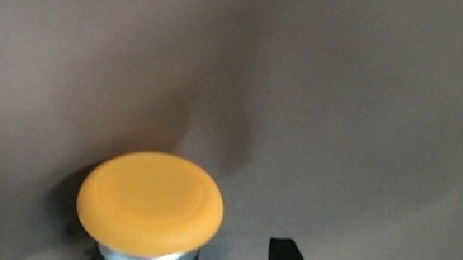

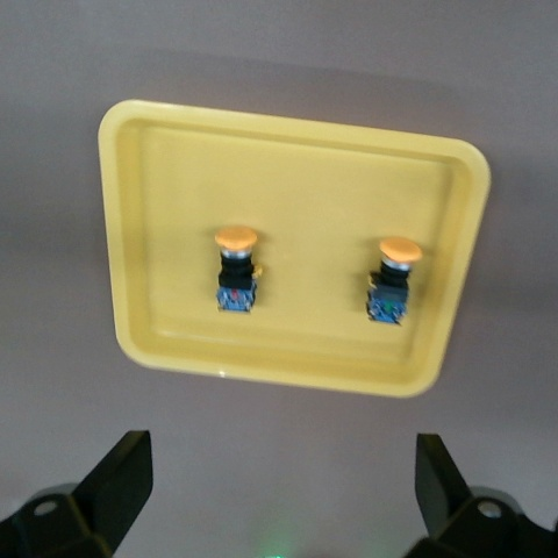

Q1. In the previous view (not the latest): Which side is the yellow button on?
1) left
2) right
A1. 1

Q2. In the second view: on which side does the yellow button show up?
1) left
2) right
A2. 2

